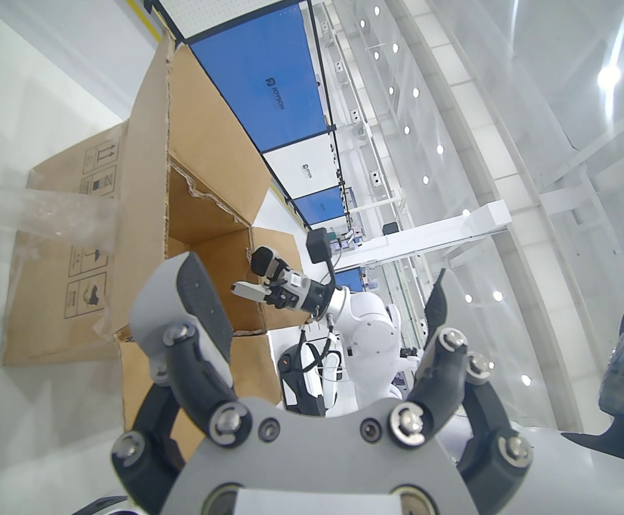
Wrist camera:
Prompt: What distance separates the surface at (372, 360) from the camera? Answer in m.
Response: Somewhere near 0.413 m.

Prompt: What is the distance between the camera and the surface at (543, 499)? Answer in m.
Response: Close to 0.239 m.

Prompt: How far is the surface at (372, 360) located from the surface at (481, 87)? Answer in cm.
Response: I get 601.9 cm.

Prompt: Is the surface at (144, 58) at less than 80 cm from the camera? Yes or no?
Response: No

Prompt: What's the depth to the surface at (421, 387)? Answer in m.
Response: Close to 0.068 m.

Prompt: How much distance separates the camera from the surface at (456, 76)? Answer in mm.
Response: It's about 4432 mm away.

